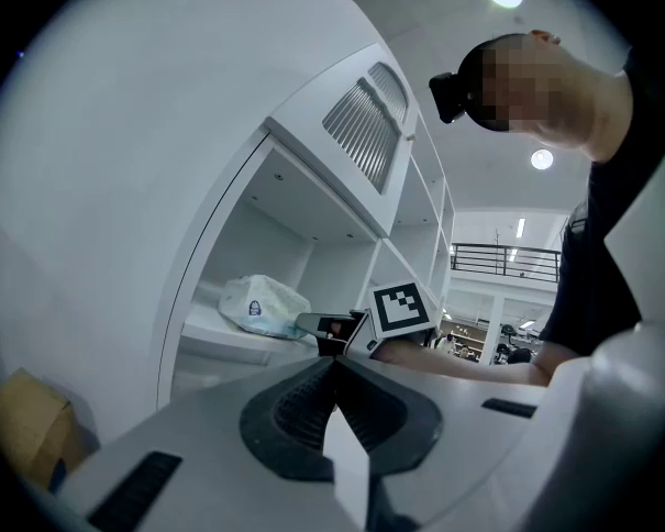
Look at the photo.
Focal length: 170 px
**Question:** what is distance of the surface at x=321, y=214 to the camera
Tell me briefly.
**Answer:** About 12.4 inches from the camera.

**Question:** checking depth order, the surface at x=213, y=204 or the pack near x=259, y=305 nearer the camera? Tell me briefly.
**Answer:** Closer: the surface at x=213, y=204

**Question:** How far does the camera sit from the surface at x=200, y=387? Tell me briefly.
**Answer:** 10.8 inches, roughly.

**Question:** Hey, which is nearer the camera, the surface at x=395, y=158 or the surface at x=285, y=153? Answer in a sentence.
**Answer:** Pretty sure it's the surface at x=285, y=153.

**Question:** camera to the surface at x=432, y=192 longer than camera to the surface at x=241, y=257? Reply YES or NO.
**Answer:** YES

**Question:** Measure the straight-line distance from the surface at x=432, y=192 to the pack near x=259, y=305. Tell me briefly.
**Answer:** Somewhere around 36.2 inches.

